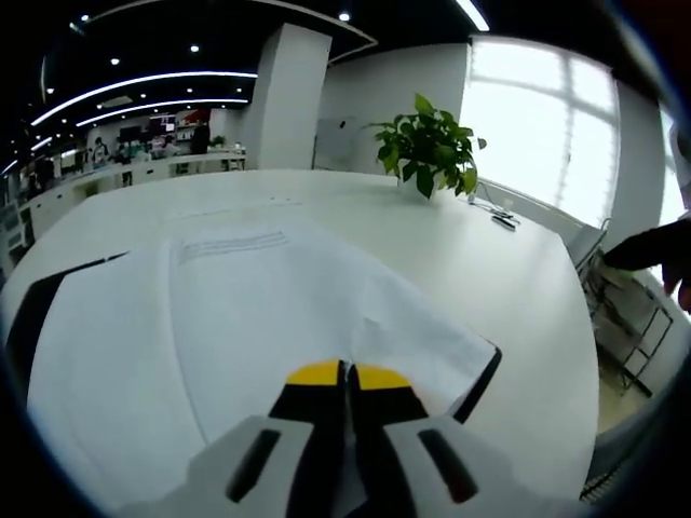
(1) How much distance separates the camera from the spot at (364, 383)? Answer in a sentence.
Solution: The depth of the spot at (364, 383) is 83 mm.
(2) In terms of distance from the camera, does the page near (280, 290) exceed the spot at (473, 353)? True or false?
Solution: True
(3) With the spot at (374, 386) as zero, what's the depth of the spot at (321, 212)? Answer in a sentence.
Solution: The depth offset of the spot at (321, 212) relative to the spot at (374, 386) is 333 mm.
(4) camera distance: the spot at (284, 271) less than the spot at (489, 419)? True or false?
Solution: False
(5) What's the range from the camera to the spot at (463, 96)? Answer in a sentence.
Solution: In camera coordinates, the spot at (463, 96) has a depth of 1740 mm.
